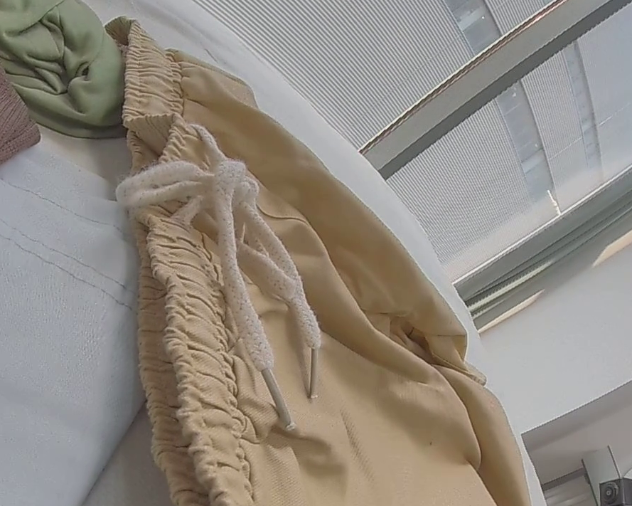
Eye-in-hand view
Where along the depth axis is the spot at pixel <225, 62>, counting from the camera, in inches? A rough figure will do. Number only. 20
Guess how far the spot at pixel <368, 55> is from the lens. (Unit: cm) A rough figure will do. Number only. 127
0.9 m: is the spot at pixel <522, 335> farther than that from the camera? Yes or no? Yes.
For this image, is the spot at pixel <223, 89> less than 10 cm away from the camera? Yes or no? No.
